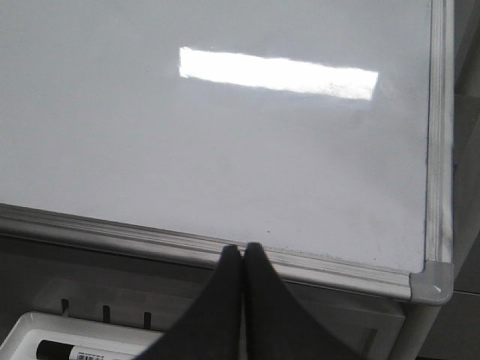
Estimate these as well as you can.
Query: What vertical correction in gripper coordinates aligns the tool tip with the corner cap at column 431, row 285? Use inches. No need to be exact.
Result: The gripper should go 4 inches down.
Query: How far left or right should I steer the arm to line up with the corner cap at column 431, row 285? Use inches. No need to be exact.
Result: 5 inches to the right, roughly.
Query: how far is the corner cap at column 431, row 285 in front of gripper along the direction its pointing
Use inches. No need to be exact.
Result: Estimated 5 inches.
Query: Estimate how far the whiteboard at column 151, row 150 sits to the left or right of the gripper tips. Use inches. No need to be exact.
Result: I'd say 3 inches to the left.
